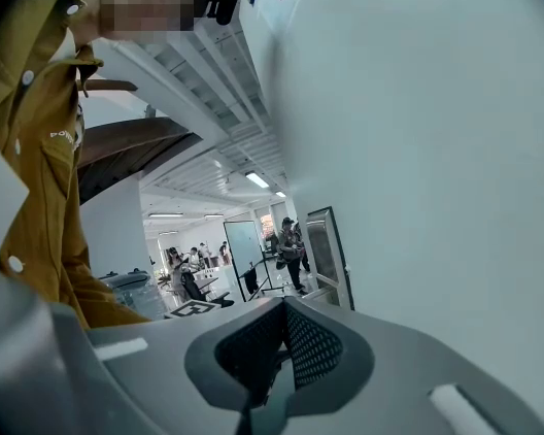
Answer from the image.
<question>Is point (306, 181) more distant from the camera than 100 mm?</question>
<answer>Yes.</answer>
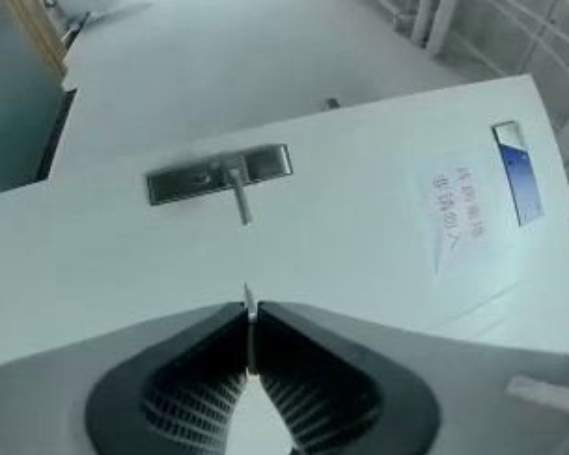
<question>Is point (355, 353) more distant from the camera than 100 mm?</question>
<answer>No.</answer>
